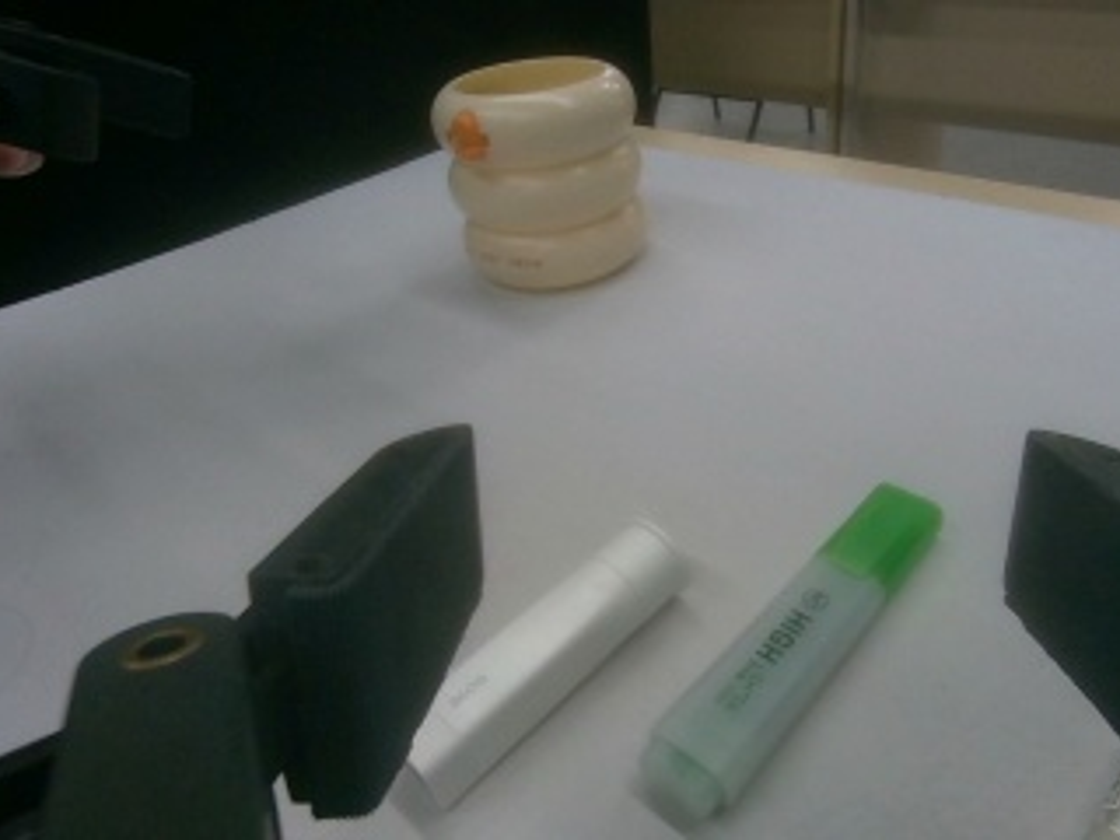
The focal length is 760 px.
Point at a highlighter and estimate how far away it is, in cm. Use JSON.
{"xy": [715, 740], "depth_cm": 17.9}
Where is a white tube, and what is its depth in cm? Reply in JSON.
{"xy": [523, 673], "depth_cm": 19.3}
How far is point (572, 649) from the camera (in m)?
0.200
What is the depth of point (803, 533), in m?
0.251
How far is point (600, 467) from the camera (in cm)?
28.6
